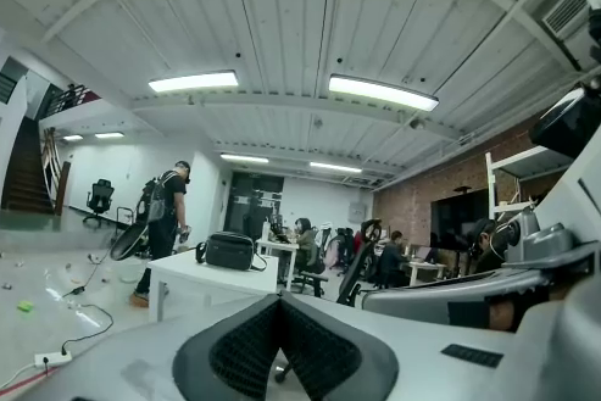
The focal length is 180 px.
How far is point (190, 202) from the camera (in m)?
3.971
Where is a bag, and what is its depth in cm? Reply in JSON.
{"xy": [228, 251], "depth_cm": 91.3}
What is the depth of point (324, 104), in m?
2.343
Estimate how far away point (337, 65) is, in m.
1.727
